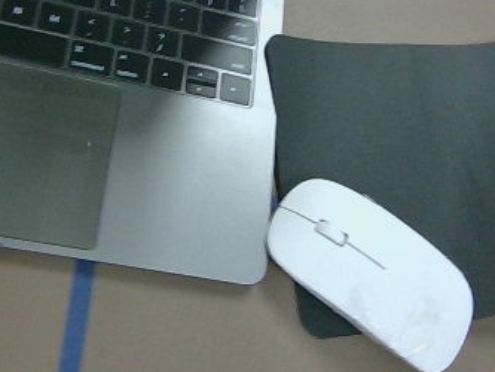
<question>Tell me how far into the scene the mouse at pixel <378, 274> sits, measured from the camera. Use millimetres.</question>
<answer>348 millimetres.</answer>
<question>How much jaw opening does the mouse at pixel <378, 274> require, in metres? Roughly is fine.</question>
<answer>0.06 metres.</answer>
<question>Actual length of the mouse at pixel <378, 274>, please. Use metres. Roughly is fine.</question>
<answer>0.12 metres.</answer>
